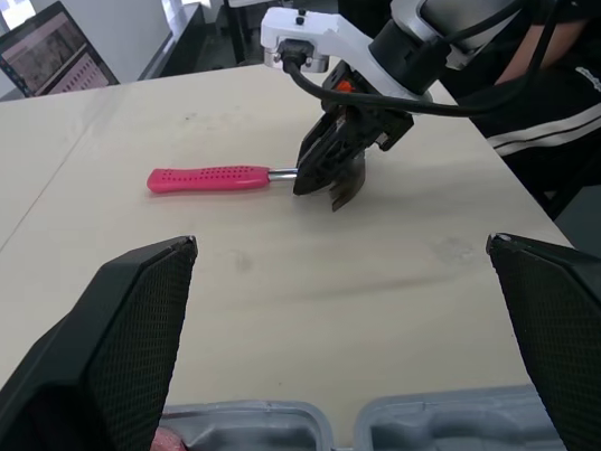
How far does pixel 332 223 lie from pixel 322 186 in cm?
3.9

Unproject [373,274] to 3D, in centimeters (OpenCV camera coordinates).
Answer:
(4.4, 3.0, 26.8)

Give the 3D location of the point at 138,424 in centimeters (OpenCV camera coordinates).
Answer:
(-2.6, 3.2, 7.1)

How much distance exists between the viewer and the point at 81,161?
450 mm

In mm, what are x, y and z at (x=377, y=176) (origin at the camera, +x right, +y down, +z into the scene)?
(60, -38, 337)

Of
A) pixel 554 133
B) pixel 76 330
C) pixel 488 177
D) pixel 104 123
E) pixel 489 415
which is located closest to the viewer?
pixel 76 330

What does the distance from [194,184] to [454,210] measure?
0.666ft

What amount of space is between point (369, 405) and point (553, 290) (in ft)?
0.444

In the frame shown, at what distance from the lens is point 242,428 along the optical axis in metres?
0.192

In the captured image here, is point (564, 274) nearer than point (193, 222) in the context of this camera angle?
Yes

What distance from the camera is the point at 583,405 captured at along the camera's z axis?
0.225 ft

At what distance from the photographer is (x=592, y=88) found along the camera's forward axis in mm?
829

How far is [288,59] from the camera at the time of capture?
0.259 metres

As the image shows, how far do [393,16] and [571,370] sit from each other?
0.251 m

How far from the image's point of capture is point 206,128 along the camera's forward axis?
0.458 metres

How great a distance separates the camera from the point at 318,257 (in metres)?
0.284

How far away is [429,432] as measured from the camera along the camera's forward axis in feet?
0.593

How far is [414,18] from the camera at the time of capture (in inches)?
10.01

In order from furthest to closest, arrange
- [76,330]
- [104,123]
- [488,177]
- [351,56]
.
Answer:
1. [104,123]
2. [488,177]
3. [351,56]
4. [76,330]

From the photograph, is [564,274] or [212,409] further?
[212,409]

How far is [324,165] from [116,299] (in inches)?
10.05

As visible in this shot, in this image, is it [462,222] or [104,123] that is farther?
[104,123]

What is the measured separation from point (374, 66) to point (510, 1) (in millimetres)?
83
